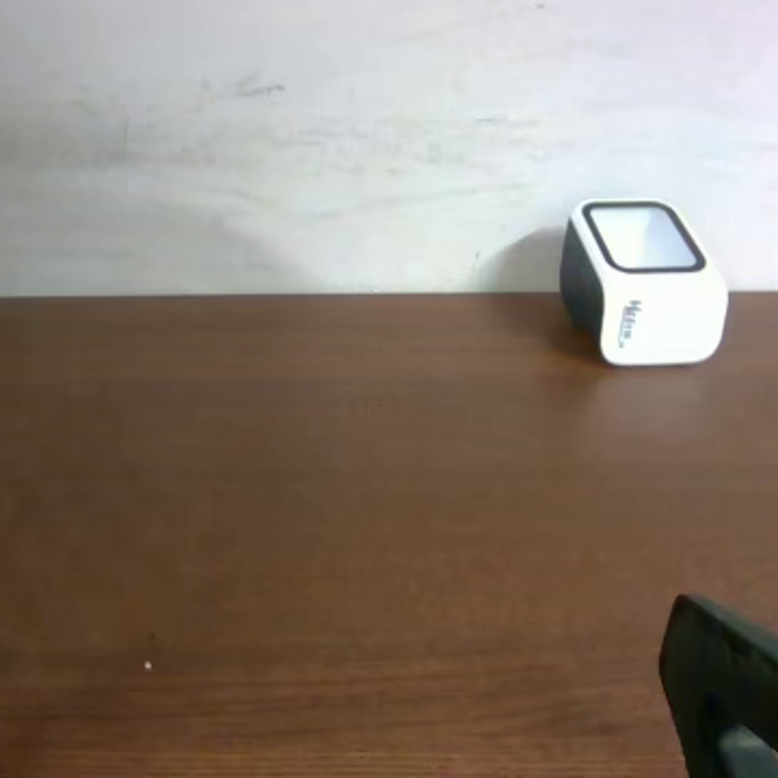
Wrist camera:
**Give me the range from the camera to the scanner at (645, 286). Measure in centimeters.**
48.6

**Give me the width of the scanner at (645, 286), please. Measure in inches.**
4.7

